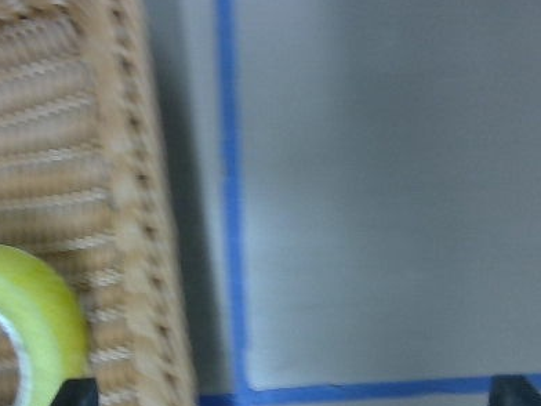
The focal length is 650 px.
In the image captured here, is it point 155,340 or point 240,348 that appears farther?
point 240,348

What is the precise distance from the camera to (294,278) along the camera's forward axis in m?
0.35

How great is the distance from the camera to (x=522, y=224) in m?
0.35

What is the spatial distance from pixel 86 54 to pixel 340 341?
200 millimetres

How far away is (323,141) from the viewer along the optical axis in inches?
13.37

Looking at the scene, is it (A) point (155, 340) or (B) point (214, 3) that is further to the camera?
(B) point (214, 3)

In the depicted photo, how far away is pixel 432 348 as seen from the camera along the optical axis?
35.2 cm

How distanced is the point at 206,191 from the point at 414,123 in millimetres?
114

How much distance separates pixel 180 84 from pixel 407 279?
158mm

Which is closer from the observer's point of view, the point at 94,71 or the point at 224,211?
the point at 94,71

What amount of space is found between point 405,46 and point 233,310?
16.4 centimetres

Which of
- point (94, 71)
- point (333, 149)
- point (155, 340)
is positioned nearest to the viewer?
point (155, 340)

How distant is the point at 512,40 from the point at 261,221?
158 mm

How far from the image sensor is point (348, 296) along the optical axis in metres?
0.35

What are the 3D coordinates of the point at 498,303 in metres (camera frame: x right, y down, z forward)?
(0.123, 0.054, 0.351)

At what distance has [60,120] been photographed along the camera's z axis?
0.33 meters

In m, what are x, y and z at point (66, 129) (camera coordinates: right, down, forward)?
(-0.104, -0.038, 0.328)

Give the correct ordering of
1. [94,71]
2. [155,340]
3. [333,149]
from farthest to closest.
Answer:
[333,149], [94,71], [155,340]

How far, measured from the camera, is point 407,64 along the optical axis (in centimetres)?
33.7

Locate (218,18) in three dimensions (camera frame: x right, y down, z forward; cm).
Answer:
(-2.6, -9.3, 33.2)

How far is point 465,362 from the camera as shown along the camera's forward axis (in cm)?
35.4

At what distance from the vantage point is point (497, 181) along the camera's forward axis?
1.129 feet

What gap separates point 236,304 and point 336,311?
5.4cm
